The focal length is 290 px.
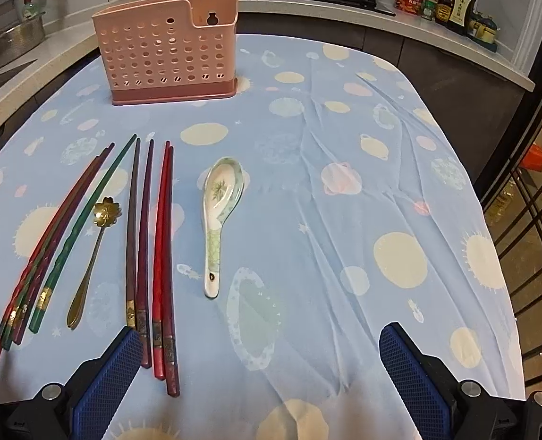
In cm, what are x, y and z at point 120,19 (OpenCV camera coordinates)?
(-17.9, -25.1, 26.0)

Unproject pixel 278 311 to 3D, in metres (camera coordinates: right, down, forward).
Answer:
(0.005, 0.062, 0.191)

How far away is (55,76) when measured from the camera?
1.446ft

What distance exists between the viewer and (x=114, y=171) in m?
0.270

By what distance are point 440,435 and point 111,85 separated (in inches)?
18.59

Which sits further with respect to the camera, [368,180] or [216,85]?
[216,85]

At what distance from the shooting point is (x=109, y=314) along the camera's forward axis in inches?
7.07

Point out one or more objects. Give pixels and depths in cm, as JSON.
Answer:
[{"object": "pink perforated utensil holder", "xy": [166, 50], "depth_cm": 30.5}, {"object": "gold flower-headed spoon", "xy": [91, 255], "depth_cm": 20.9}, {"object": "blue planet-print cloth", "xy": [355, 237], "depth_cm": 23.4}, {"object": "white ceramic spoon", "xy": [219, 213], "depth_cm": 23.9}]

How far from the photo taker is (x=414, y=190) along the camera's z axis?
0.277m

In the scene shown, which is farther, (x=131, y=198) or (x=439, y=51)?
(x=439, y=51)

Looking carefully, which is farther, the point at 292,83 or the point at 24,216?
the point at 292,83

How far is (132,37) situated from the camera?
28.2 cm

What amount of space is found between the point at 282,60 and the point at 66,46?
49.9 cm

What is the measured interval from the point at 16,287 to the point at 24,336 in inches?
1.87

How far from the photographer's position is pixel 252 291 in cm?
19.9

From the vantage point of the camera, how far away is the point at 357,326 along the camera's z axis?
0.186 meters

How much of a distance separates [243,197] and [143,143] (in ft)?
0.473

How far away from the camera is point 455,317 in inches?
7.58
